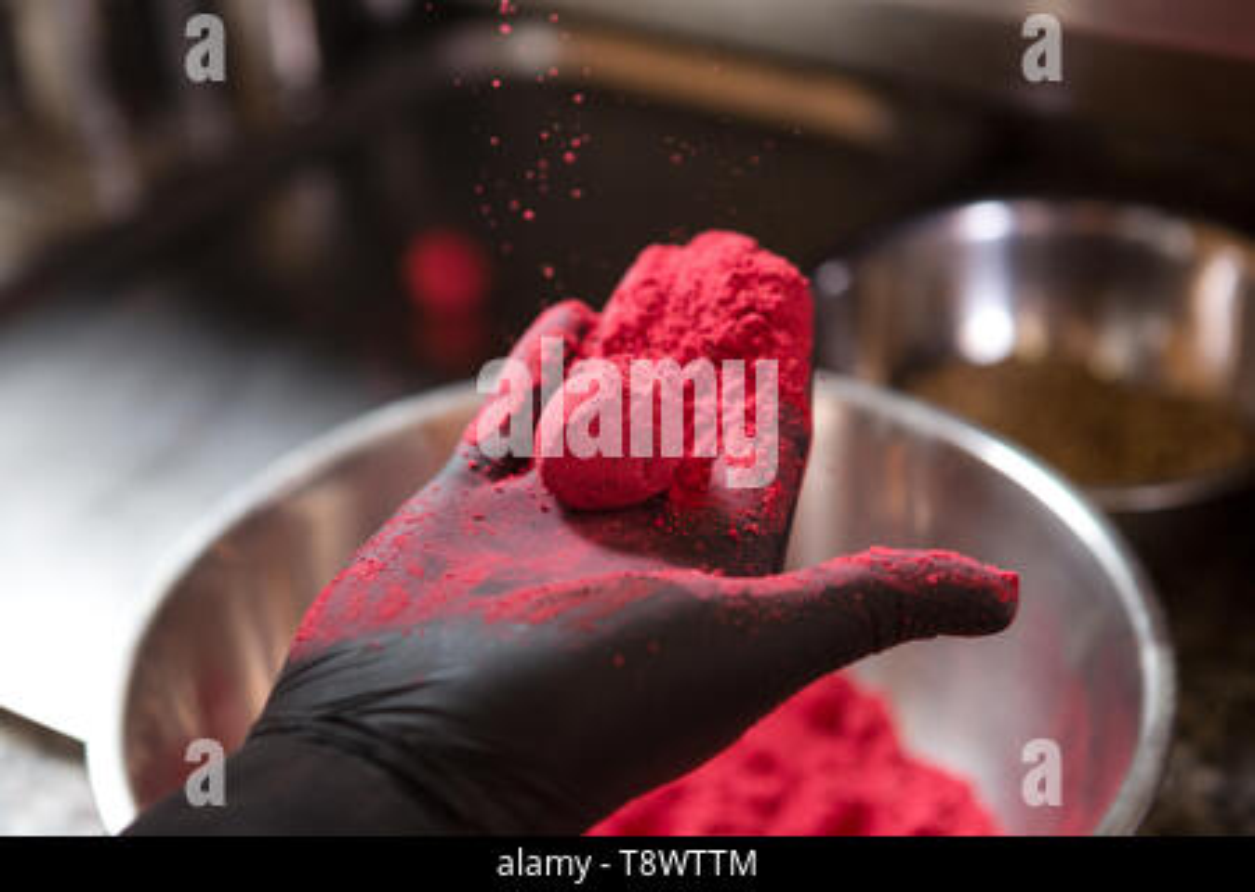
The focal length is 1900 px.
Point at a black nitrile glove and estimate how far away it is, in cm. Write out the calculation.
Position in the image: (559, 648)
Edge pixels: (132, 832), (1002, 572)
Size in pixels = √((1002 - 132)² + (832 - 572)²) = 908 px
Physical size ≈ 19.0 cm
Depth = focal length · physical size / size in pixels = 1900 · 19.0 / 908 = 39.8 cm
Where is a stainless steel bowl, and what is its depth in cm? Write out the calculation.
Position in the image: (852, 503)
Edge pixels: (157, 586), (1153, 611)
Size in pixels = √((1153 - 157)² + (611 - 586)²) = 996 px
Physical size ≈ 27.9 cm
Depth = focal length · physical size / size in pixels = 1900 · 27.9 / 996 = 53.2 cm
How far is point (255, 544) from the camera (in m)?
0.54
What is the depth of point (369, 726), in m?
0.39
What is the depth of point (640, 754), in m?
0.40
